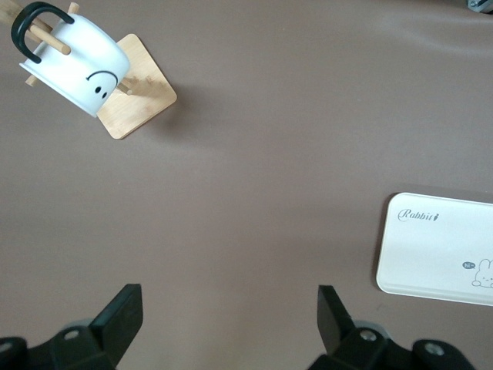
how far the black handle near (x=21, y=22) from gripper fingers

34.9 centimeters

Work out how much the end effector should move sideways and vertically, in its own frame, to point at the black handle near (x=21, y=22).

left by 22.2 centimeters; up by 21.8 centimeters

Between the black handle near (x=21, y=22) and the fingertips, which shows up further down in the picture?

the fingertips

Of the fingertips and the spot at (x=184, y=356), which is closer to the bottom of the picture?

the spot at (x=184, y=356)

